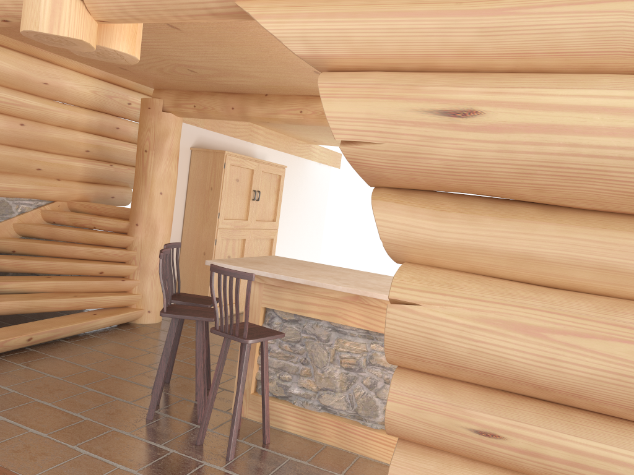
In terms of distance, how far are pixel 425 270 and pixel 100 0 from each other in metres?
2.34

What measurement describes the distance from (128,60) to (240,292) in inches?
204

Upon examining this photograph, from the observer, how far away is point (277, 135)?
10.0 metres

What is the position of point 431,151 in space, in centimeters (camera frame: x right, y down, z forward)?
(46, -34, 220)

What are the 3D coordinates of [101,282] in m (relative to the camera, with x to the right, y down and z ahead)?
(-2.65, 0.55, 6.76)

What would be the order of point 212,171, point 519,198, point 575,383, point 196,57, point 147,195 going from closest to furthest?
point 575,383, point 519,198, point 196,57, point 147,195, point 212,171

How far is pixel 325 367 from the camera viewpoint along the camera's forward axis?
4.32 m

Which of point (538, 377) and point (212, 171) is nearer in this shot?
point (538, 377)

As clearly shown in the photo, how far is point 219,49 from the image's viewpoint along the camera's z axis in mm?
4694

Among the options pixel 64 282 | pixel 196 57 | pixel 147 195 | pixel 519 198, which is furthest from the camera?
pixel 147 195

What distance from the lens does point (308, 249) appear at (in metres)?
11.9

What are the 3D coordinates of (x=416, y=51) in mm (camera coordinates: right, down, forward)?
(425, -791, 2335)

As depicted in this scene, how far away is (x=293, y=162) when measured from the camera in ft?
35.2

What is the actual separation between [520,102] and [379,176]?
64cm

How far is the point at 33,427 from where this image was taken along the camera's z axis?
12.9 ft

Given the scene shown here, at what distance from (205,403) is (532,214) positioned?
3372mm

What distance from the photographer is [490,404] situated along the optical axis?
219 cm

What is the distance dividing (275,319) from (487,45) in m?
2.91

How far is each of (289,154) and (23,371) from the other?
260 inches

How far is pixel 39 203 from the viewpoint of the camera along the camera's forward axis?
728cm

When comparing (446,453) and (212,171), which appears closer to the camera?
(446,453)

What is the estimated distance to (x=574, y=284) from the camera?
84.3 inches

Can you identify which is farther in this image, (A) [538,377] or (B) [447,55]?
(B) [447,55]
